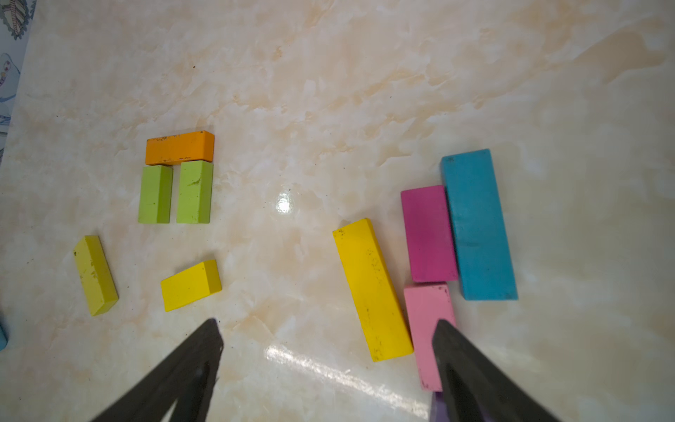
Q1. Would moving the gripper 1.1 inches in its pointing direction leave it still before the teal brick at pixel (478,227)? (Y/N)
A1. Y

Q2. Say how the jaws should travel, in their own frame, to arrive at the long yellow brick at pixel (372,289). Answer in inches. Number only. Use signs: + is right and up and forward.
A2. 1.1, -1.6, 2.6

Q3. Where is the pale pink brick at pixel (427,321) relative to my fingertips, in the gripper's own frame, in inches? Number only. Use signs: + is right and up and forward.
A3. 2.5, -1.9, 1.8

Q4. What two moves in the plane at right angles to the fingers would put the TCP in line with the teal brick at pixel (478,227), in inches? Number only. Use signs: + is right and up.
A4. 3.7, 0.3

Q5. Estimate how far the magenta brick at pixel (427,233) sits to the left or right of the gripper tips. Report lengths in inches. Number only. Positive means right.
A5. 2.6

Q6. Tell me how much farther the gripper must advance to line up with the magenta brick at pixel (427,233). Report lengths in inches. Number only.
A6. 3.0

